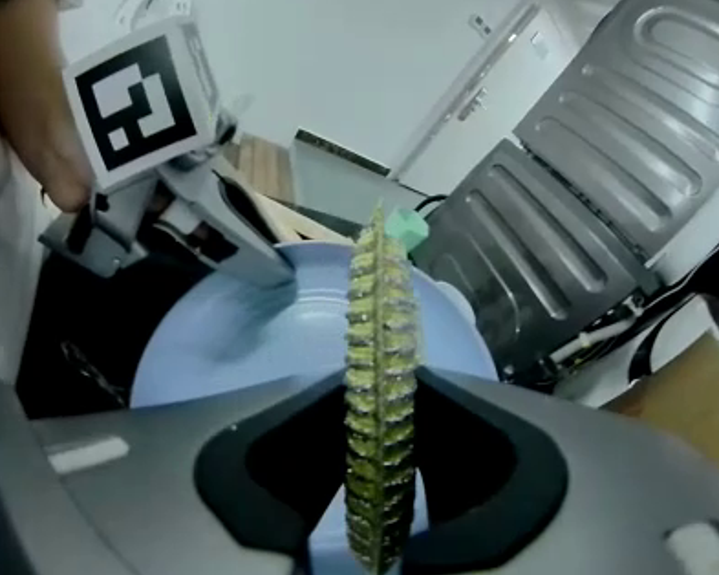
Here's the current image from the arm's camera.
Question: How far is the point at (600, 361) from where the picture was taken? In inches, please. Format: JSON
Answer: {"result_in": 36.8}

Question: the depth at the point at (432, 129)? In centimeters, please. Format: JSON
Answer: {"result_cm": 198.5}

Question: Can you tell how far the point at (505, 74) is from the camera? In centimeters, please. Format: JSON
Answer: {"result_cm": 164.1}

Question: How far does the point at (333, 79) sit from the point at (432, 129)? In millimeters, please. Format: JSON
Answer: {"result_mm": 914}

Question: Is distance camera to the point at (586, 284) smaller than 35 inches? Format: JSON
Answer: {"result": true}

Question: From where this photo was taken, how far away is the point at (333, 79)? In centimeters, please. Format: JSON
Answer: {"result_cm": 158.0}

